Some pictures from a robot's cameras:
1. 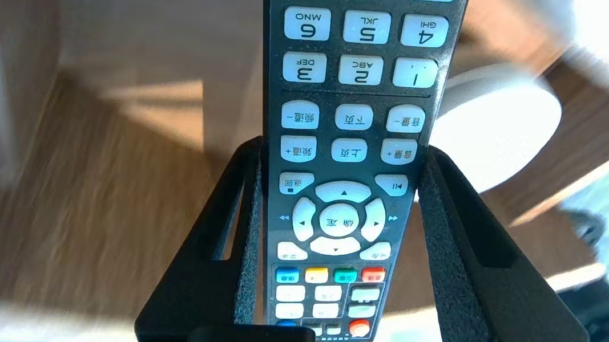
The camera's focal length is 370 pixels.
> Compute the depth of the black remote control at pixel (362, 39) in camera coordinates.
Roughly 10.2 cm
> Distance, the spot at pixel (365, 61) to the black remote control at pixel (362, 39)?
Roughly 0.6 cm
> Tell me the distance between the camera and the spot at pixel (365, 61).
Roughly 10.5 cm
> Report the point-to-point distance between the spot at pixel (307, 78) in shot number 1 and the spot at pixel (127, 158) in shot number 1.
Roughly 11.0 cm
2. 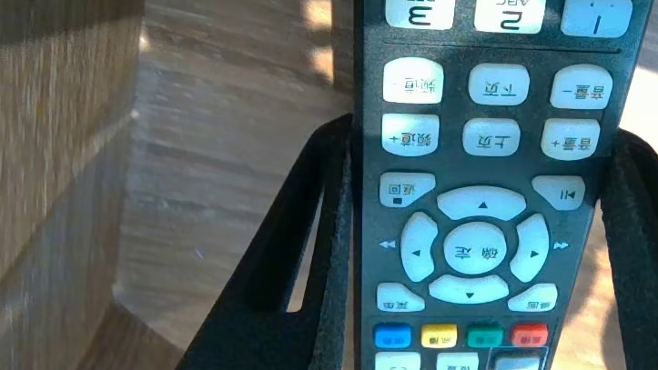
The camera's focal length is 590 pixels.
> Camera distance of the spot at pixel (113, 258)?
Roughly 15.4 cm
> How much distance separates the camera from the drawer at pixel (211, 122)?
Roughly 13.6 cm
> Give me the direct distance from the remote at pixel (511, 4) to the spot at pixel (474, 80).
Roughly 1.6 cm
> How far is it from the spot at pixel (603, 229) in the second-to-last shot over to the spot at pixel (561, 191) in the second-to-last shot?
Roughly 34.3 cm
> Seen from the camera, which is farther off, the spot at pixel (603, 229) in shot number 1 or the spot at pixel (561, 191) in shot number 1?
The spot at pixel (603, 229) in shot number 1
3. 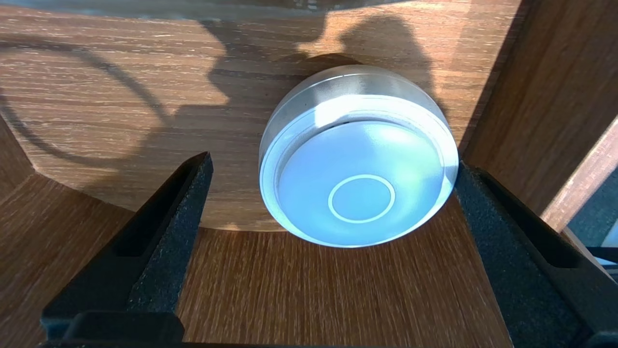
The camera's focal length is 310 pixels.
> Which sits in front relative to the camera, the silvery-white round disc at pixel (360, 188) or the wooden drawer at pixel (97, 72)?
The silvery-white round disc
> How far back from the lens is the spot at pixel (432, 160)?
Roughly 11.0 cm
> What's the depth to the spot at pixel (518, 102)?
Roughly 13.5 cm
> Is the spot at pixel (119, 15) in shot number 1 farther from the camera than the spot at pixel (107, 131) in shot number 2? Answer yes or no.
Yes
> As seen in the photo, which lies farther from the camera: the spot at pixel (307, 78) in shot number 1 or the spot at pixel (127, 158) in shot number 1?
The spot at pixel (127, 158) in shot number 1
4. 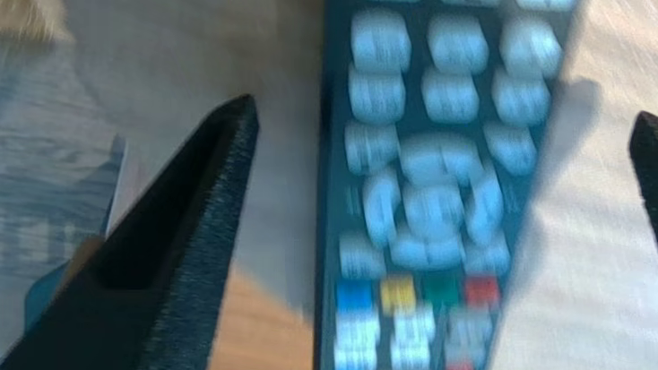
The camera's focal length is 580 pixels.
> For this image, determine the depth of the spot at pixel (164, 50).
Roughly 12.3 cm
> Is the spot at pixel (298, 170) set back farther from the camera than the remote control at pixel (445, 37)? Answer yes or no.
Yes
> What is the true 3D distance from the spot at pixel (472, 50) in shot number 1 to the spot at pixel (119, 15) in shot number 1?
Roughly 15.5 cm
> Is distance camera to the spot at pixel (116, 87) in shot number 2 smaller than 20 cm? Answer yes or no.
Yes
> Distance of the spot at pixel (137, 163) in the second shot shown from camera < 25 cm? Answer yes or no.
Yes
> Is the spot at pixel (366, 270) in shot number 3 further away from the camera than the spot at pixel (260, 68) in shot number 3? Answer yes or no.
Yes
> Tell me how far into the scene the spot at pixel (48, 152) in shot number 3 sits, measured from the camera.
Roughly 17.6 cm
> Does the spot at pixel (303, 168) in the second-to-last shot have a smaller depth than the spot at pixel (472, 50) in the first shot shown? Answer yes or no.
Yes
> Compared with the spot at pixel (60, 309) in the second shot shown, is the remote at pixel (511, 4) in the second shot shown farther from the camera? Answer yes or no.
No
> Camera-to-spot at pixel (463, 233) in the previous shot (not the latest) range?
Roughly 16.8 cm
